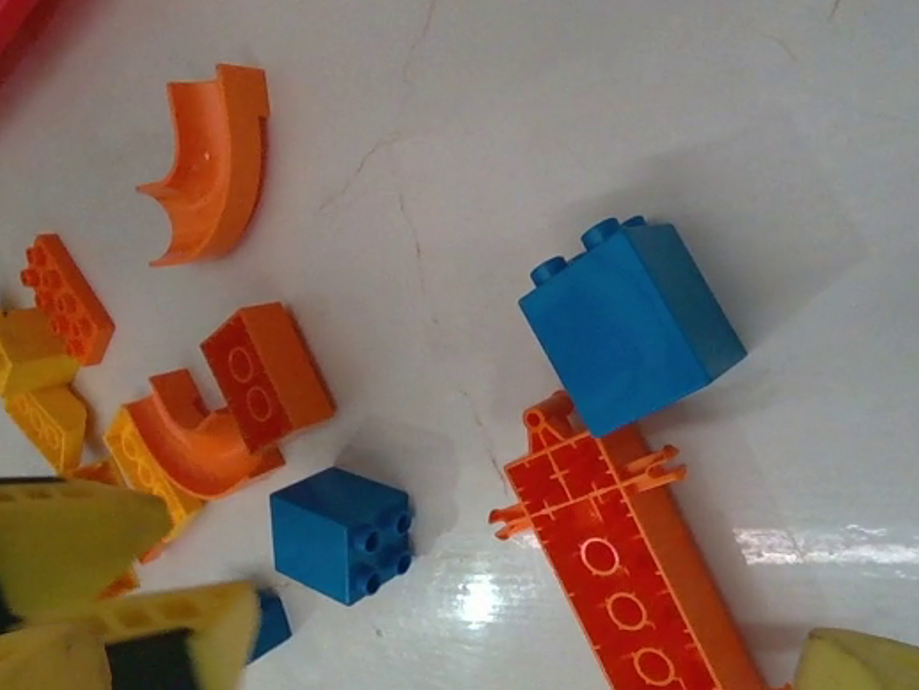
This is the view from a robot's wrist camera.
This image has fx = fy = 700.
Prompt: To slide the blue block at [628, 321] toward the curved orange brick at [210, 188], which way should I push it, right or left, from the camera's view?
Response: left

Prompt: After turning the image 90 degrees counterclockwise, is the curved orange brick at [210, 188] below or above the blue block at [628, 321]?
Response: below

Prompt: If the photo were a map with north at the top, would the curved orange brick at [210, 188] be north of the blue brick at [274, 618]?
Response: yes

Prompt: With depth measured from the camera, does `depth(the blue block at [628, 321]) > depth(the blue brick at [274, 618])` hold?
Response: no

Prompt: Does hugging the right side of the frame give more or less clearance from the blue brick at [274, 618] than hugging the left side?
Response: more

